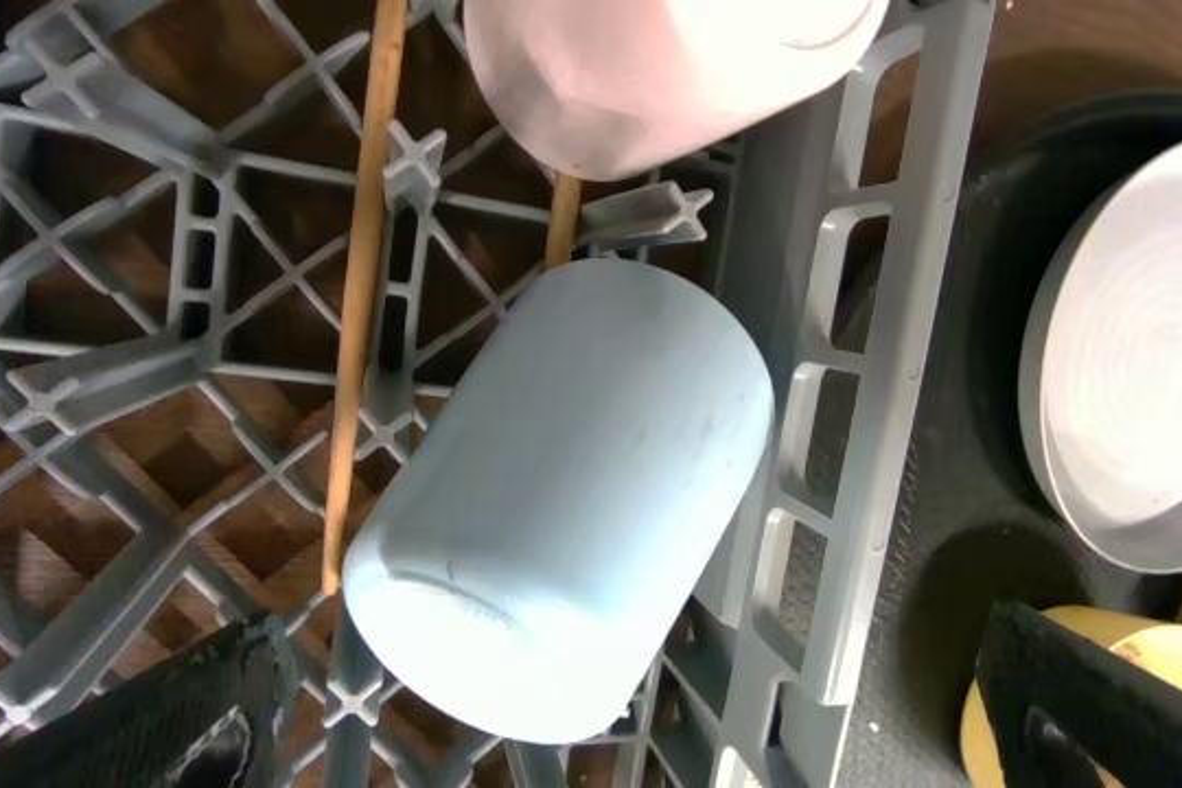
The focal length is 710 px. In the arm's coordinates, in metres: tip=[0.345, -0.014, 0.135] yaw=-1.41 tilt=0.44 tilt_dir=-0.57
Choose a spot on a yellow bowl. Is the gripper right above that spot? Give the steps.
Yellow bowl: at (1172, 649)
Spot straight below the gripper: (593, 581)
Gap right in the picture ≈ 0.260 m
Gap up in the picture ≈ -0.093 m
Picture right, in the arm's axes = (cos(yaw), sin(yaw)) = (cos(-1.41), sin(-1.41)) = (0.160, -0.987)
Picture up, in the arm's axes = (-sin(yaw), cos(yaw)) = (0.987, 0.160)
Move = gap right * picture right + gap up * picture up = 0.260 * (0.160, -0.987) + (-0.093) * (0.987, 0.160) = (-0.050, -0.272) m
Goal = tip + move = (0.345, -0.014) + (-0.050, -0.272) = (0.295, -0.286) m
Distance to move = sqrt((-0.050)^2 + (-0.272)^2) = 0.277 m
Lined up (within 0.02 m)? 0.277 >= 0.02, so no
